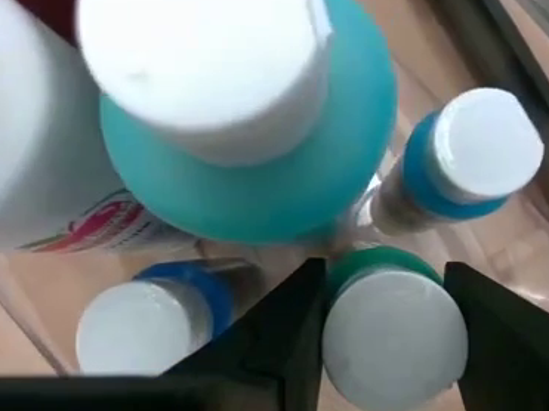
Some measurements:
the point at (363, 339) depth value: 8.5 cm
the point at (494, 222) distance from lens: 20.4 cm
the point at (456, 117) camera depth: 11.0 cm
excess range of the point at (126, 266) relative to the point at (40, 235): 12.0 cm
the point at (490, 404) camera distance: 7.5 cm
